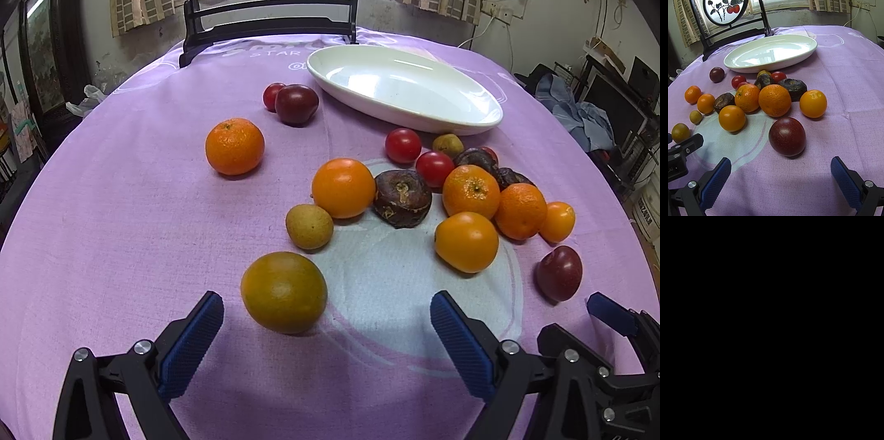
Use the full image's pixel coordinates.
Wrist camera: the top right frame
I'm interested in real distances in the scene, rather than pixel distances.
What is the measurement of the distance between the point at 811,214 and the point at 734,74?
0.320 meters

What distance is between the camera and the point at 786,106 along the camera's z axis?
15.5cm

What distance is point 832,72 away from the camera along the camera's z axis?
0.733 feet

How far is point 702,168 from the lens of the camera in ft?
0.440

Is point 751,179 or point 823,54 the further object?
point 823,54

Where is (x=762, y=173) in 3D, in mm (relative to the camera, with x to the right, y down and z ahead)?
(-15, 70, 120)

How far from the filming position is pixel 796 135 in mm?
112

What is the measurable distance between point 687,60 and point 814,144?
5.967ft

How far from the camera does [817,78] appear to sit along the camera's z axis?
21.7cm

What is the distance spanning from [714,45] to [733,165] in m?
0.655

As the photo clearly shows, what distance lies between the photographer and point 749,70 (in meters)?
0.242

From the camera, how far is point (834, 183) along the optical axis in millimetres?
96

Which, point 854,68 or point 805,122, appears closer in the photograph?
point 805,122

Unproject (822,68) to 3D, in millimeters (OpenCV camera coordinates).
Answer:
(95, -85, 240)

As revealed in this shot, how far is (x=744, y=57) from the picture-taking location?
35.9cm

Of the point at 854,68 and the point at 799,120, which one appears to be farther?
the point at 854,68

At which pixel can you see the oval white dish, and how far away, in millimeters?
(807, 52), 235 millimeters

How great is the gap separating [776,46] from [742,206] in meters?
0.406
